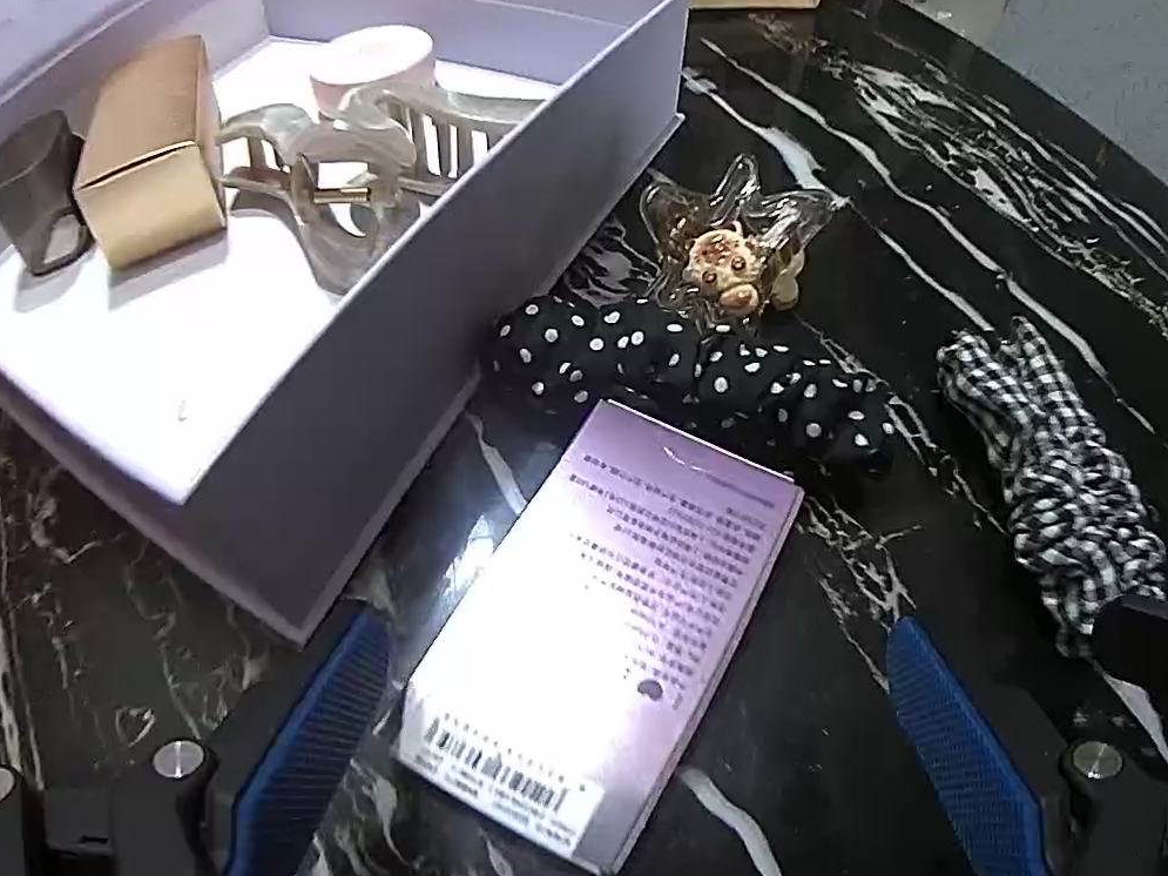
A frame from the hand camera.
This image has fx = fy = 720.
After a quarter turn clockwise, is the dark clip above or below the beaded charm?
above

If the flat lilac packet at (606, 629) started tipping sideways toward the dark clip, which side of the flat lilac packet at (606, 629), right or left as the camera sees it, would need a brace?
left

